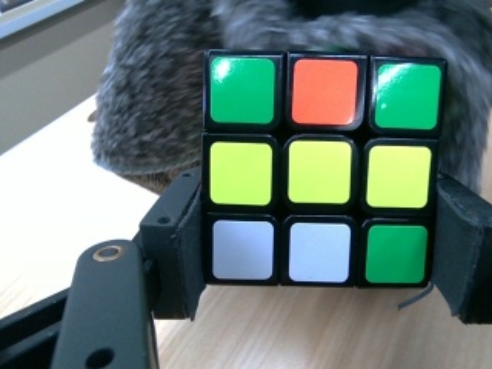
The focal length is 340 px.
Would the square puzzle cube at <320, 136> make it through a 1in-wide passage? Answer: nope
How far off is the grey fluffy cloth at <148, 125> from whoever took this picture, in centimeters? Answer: 13cm
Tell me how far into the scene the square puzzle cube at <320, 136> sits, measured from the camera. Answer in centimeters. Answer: 8cm
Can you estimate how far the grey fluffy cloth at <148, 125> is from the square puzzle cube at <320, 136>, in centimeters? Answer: 8cm
